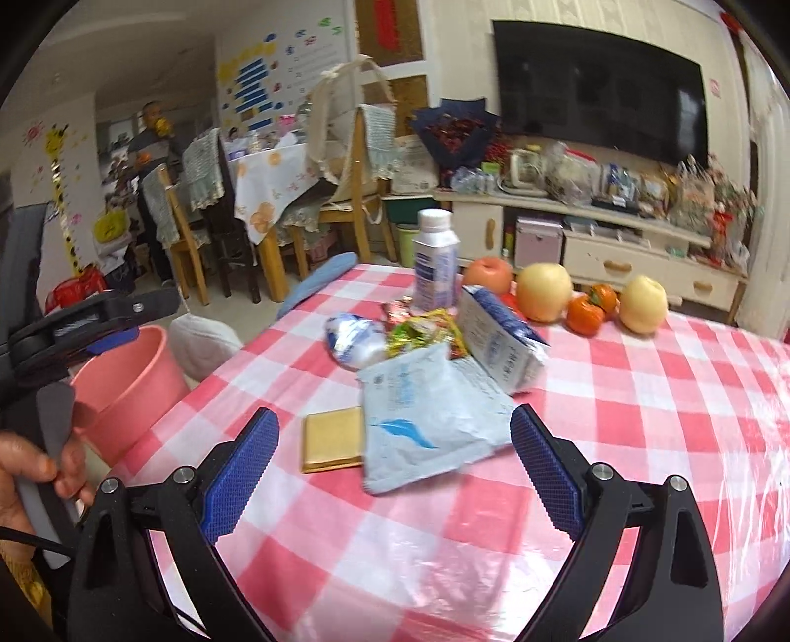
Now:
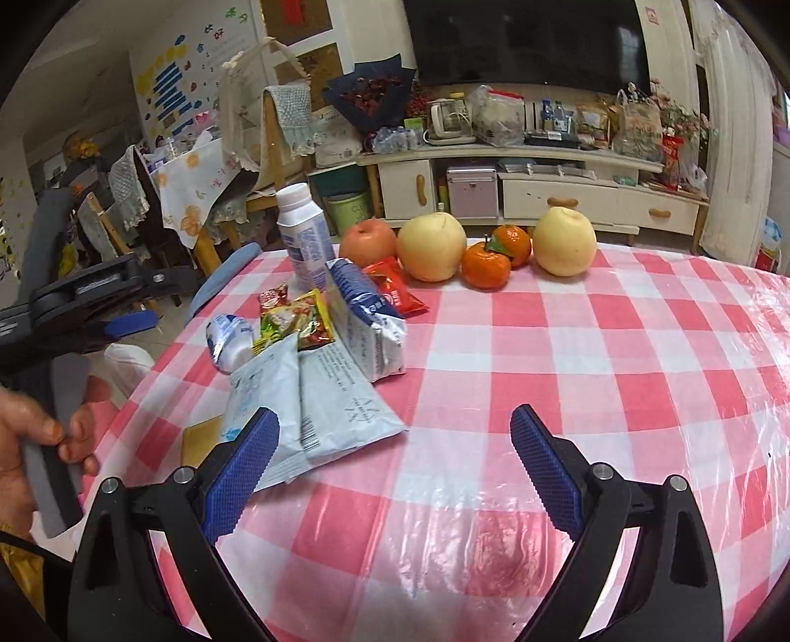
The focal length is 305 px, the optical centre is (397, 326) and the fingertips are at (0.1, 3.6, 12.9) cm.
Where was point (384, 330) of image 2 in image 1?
[535, 352]
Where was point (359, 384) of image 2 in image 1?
[502, 394]
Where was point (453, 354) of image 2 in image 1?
[565, 381]
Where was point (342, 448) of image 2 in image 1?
[497, 444]
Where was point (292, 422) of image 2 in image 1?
[469, 417]
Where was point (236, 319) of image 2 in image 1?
[364, 320]
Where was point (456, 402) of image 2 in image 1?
[572, 418]
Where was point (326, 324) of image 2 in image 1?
[458, 340]
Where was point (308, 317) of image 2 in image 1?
[446, 331]
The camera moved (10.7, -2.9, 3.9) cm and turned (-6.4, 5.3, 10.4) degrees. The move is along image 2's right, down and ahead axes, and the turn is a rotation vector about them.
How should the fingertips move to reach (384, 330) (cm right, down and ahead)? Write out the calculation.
In image 1: (535, 352)
Lens distortion: too large to triangulate
Estimated depth: about 21.8 cm
Right of the camera = (x - centre x) * depth / focal length = (384 - 397) * 21.8 / 305 = -0.9 cm
Down from the camera = (y - centre y) * depth / focal length = (330 - 326) * 21.8 / 305 = 0.3 cm
Offset = (right, down, depth) - fingertips = (-0.9, 0.3, 21.8) - (0.1, 3.6, 12.9) = (-1.0, -3.3, 8.9) cm
If I closed now, would that point be between the fingertips? no
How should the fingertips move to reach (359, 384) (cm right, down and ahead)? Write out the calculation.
In image 1: (502, 394)
Lens distortion: too large to triangulate
Estimated depth: about 23.1 cm
Right of the camera = (x - centre x) * depth / focal length = (359 - 397) * 23.1 / 305 = -2.9 cm
Down from the camera = (y - centre y) * depth / focal length = (384 - 326) * 23.1 / 305 = 4.4 cm
Offset = (right, down, depth) - fingertips = (-2.9, 4.4, 23.1) - (0.1, 3.6, 12.9) = (-3.0, 0.8, 10.2) cm
If I closed now, would that point be between the fingertips? no
